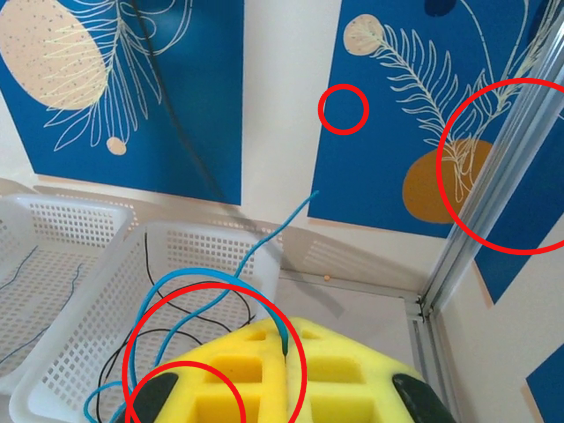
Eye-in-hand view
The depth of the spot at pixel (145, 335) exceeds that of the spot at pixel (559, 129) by 0.125 m.
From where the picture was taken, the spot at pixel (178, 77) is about 0.517 m away.
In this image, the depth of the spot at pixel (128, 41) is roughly 0.496 m.
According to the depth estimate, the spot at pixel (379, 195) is 0.585 m from the camera.
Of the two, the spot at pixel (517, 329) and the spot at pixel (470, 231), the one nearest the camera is the spot at pixel (517, 329).
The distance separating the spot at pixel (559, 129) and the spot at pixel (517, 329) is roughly 0.259 m.
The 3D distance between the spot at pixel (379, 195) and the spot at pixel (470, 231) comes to 0.161 m.
